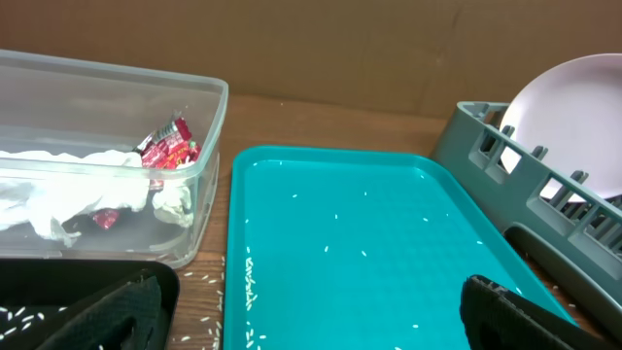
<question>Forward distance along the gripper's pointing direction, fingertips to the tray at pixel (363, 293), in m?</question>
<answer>0.136m.</answer>
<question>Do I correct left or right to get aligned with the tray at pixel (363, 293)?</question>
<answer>Right.</answer>
